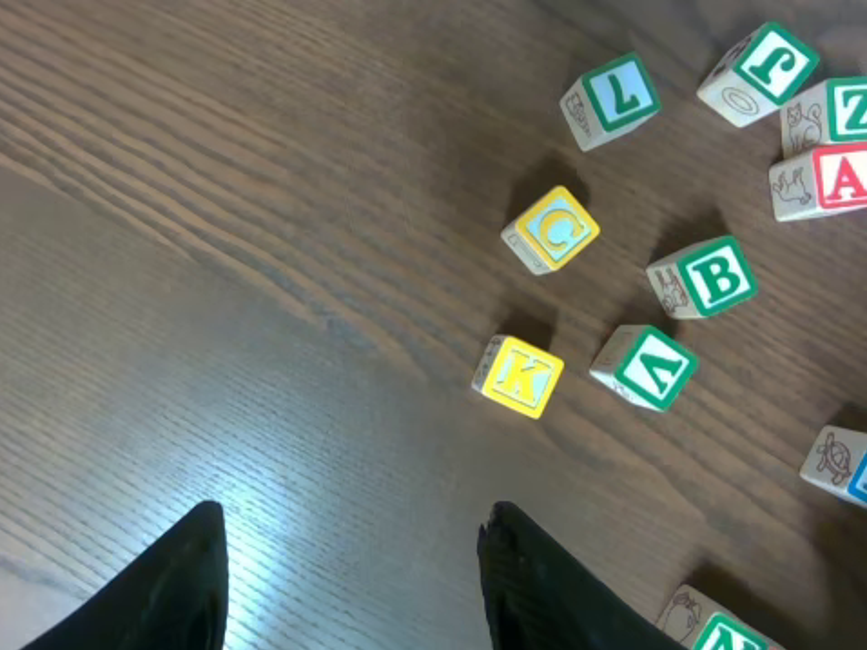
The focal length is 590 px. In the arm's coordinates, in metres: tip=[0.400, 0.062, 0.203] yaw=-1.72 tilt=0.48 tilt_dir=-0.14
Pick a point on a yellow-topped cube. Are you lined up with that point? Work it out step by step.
Yellow-topped cube: at (519, 371)
Where the gripper would land: (348, 403)
Offset right in the picture: about 0.080 m
Offset up in the picture: about 0.019 m
Picture right, in the arm's axes = (cos(yaw), sin(yaw)) = (cos(-1.72), sin(-1.72)) = (-0.149, -0.989)
Picture up, in the arm's axes = (-sin(yaw), cos(yaw)) = (0.989, -0.149)
Move = offset right * picture right + offset up * picture up = 0.080 * (-0.149, -0.989) + 0.019 * (0.989, -0.149) = (0.007, -0.082) m
Goal = tip + move = (0.400, 0.062) + (0.007, -0.082) = (0.407, -0.020) m
Distance to move = sqrt(0.007^2 + (-0.082)^2) = 0.082 m
Lined up (within 0.02 m)? 0.082 >= 0.02, so no
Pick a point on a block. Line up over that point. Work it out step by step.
Block: at (552, 233)
Where the gripper would land: (348, 403)
Offset right in the picture: about 0.095 m
Offset up in the picture: about 0.083 m
Picture right, in the arm's axes = (cos(yaw), sin(yaw)) = (cos(-1.72), sin(-1.72)) = (-0.149, -0.989)
Picture up, in the arm's axes = (-sin(yaw), cos(yaw)) = (0.989, -0.149)
Move = offset right * picture right + offset up * picture up = 0.095 * (-0.149, -0.989) + 0.083 * (0.989, -0.149) = (0.068, -0.106) m
Goal = tip + move = (0.400, 0.062) + (0.068, -0.106) = (0.468, -0.044) m
Distance to move = sqrt(0.068^2 + (-0.106)^2) = 0.126 m
Lined up already (within 0.02 m)? 0.126 >= 0.02, so no
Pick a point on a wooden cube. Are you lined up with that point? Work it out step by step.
Wooden cube: at (766, 66)
Where the gripper would land: (348, 403)
Offset right in the picture: about 0.193 m
Offset up in the picture: about 0.162 m
Picture right, in the arm's axes = (cos(yaw), sin(yaw)) = (cos(-1.72), sin(-1.72)) = (-0.149, -0.989)
Picture up, in the arm's axes = (-sin(yaw), cos(yaw)) = (0.989, -0.149)
Move = offset right * picture right + offset up * picture up = 0.193 * (-0.149, -0.989) + 0.162 * (0.989, -0.149) = (0.131, -0.215) m
Goal = tip + move = (0.400, 0.062) + (0.131, -0.215) = (0.531, -0.153) m
Distance to move = sqrt(0.131^2 + (-0.215)^2) = 0.252 m
Lined up (within 0.02 m)? 0.252 >= 0.02, so no
